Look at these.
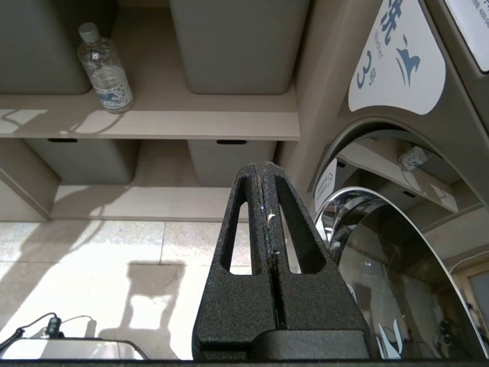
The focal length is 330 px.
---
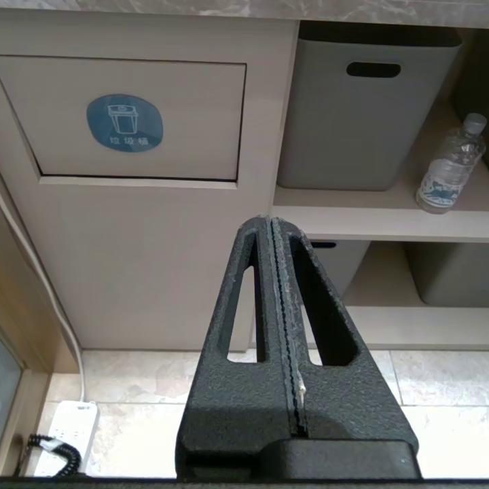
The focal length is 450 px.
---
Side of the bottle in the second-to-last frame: left.
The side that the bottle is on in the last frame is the right.
